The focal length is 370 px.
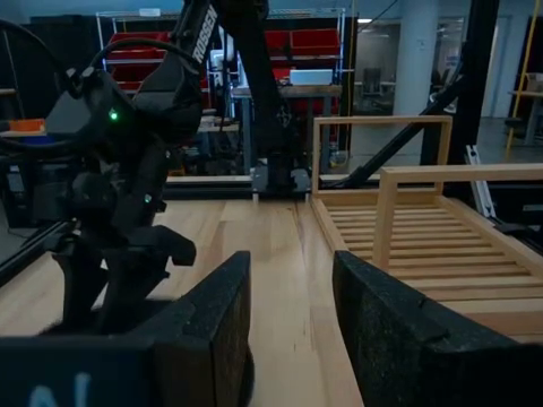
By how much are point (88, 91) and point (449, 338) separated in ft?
1.155

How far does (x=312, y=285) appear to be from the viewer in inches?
17.84

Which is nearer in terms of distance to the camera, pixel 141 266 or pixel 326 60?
pixel 141 266

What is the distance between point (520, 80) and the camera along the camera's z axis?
3.884m

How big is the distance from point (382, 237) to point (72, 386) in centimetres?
31.3

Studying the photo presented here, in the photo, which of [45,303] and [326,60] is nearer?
[45,303]

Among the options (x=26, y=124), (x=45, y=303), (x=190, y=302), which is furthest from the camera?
(x=26, y=124)

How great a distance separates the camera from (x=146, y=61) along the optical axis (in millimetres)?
3579

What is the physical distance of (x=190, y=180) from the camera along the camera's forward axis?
851mm

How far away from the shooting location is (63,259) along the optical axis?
1.180ft

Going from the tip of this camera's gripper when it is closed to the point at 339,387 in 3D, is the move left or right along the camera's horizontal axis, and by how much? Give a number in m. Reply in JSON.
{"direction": "right", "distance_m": 0.049}

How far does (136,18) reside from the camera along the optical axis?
3.775 metres

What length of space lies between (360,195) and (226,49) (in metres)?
1.857

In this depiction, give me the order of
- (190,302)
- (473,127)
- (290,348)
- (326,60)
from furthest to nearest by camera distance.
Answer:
(326,60) → (473,127) → (290,348) → (190,302)

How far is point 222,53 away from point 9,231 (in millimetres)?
2188

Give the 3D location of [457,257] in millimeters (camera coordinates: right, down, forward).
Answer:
(261, 76, 517)

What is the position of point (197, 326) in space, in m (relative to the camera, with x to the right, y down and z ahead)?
(-0.013, 0.021, 0.062)

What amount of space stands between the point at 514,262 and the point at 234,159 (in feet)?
8.110

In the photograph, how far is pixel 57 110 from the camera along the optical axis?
0.328 metres

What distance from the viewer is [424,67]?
3536 mm

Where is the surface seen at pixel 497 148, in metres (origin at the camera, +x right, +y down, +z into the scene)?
(2.162, -0.525, 3.535)

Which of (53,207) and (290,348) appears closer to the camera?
(53,207)

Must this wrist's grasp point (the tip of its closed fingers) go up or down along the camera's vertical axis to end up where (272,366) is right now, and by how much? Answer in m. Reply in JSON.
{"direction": "down", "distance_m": 0.127}

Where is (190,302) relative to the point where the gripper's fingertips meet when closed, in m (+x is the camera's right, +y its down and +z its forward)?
(-0.024, -0.001, -0.038)

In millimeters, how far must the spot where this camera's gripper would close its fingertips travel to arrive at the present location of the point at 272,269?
391

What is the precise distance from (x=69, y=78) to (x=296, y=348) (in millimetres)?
323

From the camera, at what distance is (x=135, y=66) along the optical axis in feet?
11.784
